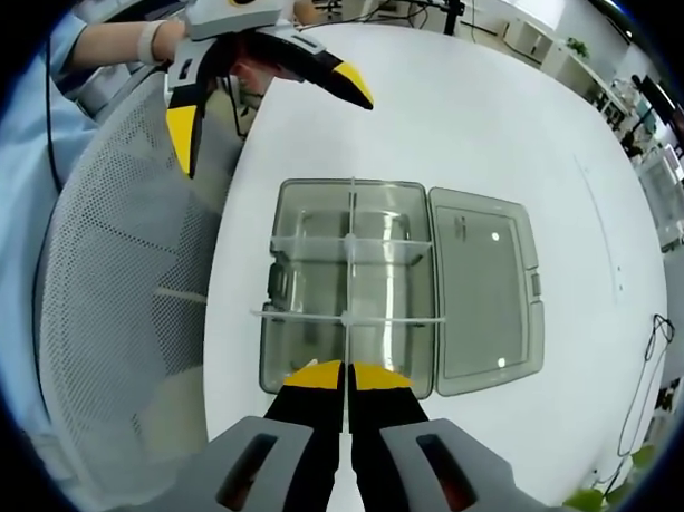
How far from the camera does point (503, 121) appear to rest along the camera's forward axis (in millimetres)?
267

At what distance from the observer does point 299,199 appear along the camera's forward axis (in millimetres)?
195

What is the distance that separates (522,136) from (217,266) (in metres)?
0.458

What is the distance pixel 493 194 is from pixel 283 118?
0.278 m

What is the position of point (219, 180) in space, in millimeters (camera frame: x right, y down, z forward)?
(-146, -90, 244)

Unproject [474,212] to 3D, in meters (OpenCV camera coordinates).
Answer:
(0.120, -0.040, 0.188)

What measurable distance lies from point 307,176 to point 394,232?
0.351 feet

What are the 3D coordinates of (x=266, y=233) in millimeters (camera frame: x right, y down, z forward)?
(-73, -21, 217)

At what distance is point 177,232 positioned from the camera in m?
0.209

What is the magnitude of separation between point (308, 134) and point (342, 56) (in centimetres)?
24.7

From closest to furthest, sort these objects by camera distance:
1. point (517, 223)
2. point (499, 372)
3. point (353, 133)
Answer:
1. point (499, 372)
2. point (517, 223)
3. point (353, 133)

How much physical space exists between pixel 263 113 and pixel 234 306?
26.1 centimetres

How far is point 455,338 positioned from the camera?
0.156m

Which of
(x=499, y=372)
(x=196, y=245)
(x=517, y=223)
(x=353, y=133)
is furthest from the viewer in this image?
(x=353, y=133)

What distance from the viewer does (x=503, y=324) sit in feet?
0.524

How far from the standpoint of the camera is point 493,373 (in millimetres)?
143

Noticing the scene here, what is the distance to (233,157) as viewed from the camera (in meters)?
0.256

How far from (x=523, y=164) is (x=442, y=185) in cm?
15.6

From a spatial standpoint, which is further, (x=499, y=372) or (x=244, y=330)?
(x=244, y=330)

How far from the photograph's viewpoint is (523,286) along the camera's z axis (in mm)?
168

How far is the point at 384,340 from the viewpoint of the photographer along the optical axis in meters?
0.182

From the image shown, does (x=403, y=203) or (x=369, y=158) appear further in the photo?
(x=369, y=158)
